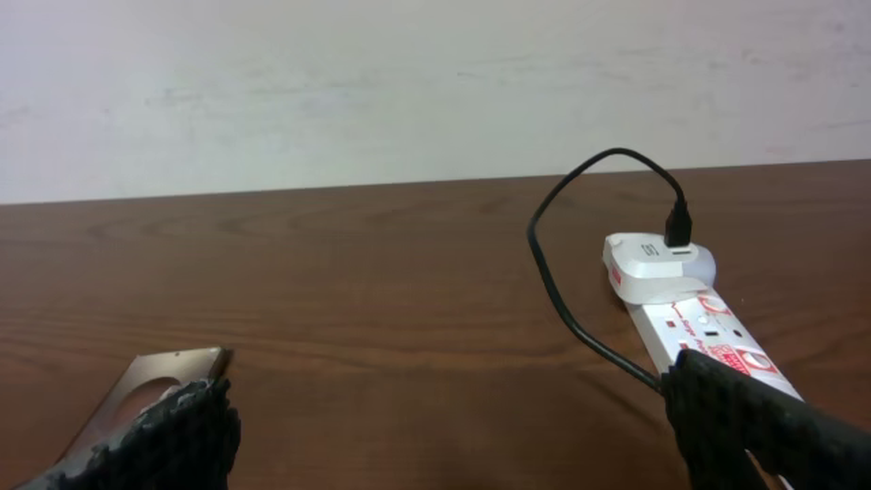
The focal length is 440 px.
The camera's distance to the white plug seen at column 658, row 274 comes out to 12.3 inches.
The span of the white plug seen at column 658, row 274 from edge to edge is 2.0 inches.
